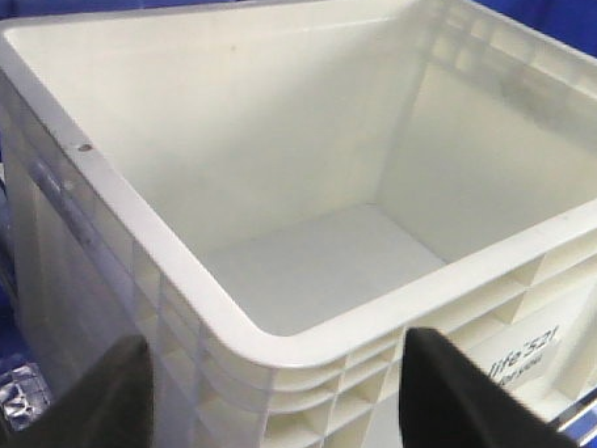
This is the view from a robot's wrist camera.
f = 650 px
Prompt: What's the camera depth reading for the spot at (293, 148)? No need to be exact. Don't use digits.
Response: Fifty-five centimetres.

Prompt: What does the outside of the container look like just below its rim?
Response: It has a grid of raised ribs forming rows of rectangular recesses.

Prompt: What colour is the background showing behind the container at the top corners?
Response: Deep blue

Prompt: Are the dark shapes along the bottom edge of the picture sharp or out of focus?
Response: Blurry and out of focus

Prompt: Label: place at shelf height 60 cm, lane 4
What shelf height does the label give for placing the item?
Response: The label gives a shelf height of 60 cm.

